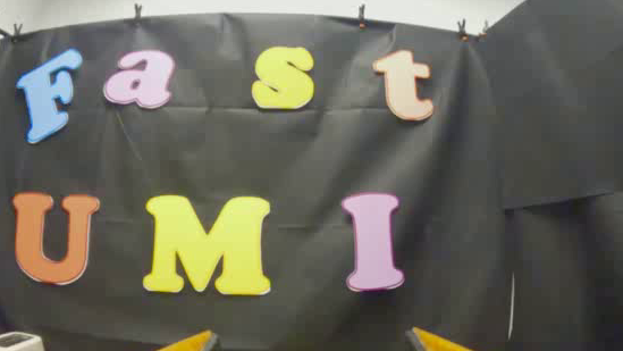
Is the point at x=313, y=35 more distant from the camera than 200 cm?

no

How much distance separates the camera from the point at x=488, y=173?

107.0 cm from the camera.

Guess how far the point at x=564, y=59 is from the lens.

Approximately 81.6 cm.

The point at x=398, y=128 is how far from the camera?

Maybe 110.3 cm.

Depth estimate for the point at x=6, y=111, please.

Estimated at 94.8 cm.

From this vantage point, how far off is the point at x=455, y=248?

Estimated at 100.9 cm.

